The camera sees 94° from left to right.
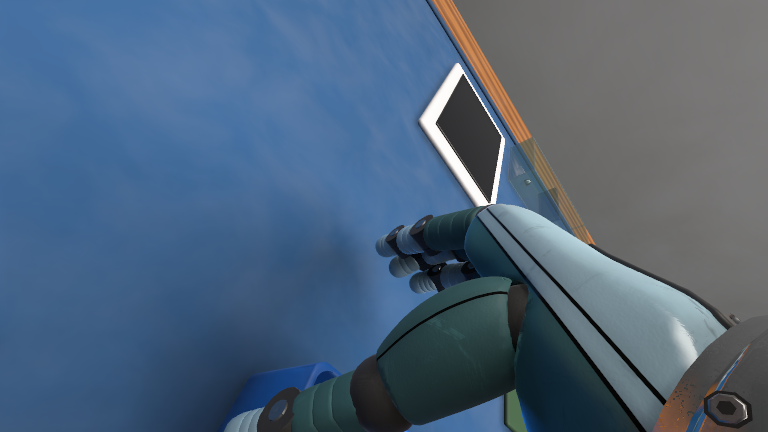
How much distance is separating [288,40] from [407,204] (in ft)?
0.47

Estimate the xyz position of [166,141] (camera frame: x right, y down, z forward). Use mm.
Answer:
(-94, -32, 154)

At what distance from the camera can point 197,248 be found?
14.8 cm

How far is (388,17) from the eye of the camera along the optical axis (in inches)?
15.42

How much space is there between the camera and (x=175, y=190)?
150 mm

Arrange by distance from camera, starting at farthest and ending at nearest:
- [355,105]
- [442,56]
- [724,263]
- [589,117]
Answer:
[724,263]
[589,117]
[442,56]
[355,105]

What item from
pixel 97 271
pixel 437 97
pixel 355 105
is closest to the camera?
pixel 97 271

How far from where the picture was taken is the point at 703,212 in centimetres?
110.0

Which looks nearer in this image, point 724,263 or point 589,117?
point 589,117

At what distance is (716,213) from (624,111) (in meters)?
0.46

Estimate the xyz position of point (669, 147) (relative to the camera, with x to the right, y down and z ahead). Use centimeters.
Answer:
(81.1, -19.4, 101.4)

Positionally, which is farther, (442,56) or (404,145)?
(442,56)

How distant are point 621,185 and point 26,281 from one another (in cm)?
133.1

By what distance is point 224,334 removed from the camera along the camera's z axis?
144 millimetres

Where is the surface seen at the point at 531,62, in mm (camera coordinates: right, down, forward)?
(405, -422, 982)

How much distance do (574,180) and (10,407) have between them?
4.235ft

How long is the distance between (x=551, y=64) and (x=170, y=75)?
103.6cm

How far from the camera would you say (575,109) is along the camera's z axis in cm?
102.3

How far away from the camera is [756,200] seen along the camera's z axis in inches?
40.73

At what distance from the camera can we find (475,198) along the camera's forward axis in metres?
0.38

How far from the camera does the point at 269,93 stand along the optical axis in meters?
0.21

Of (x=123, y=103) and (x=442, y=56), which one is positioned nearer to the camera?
(x=123, y=103)

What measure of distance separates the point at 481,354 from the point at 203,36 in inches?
8.10
